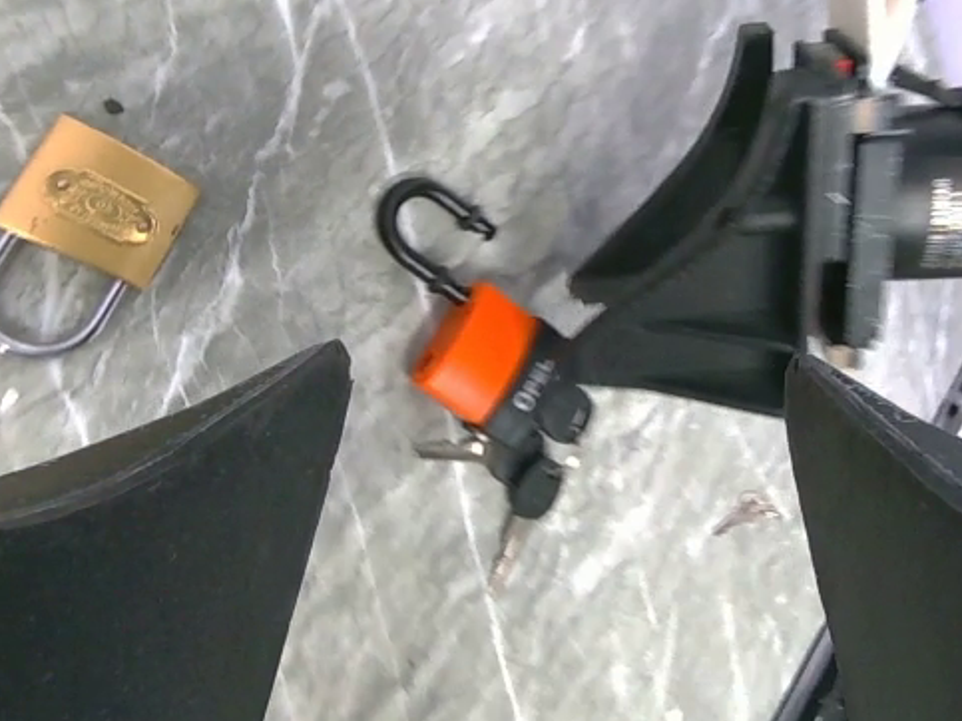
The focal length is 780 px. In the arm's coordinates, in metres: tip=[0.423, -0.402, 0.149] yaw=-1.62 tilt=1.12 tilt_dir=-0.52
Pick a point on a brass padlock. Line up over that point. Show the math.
Brass padlock: pixel (88, 200)
Where the gripper would land: (306, 347)
Offset right in the image ~ -0.062 m
Offset up in the image ~ 0.038 m
Image right, in the arm's axes = (cos(yaw), sin(yaw)) = (cos(-1.62), sin(-1.62)) = (-0.049, -0.999)
Image up, in the arm's axes = (-sin(yaw), cos(yaw)) = (0.999, -0.049)
Move = offset right * image right + offset up * image up = -0.062 * (-0.049, -0.999) + 0.038 * (0.999, -0.049) = (0.041, 0.060) m
New position = tip + move = (0.423, -0.402) + (0.041, 0.060) = (0.464, -0.342) m
Length of the move = sqrt(0.041**2 + 0.060**2) = 0.073 m
Lined up to begin with (within 0.02 m)? 0.073 >= 0.02, so no
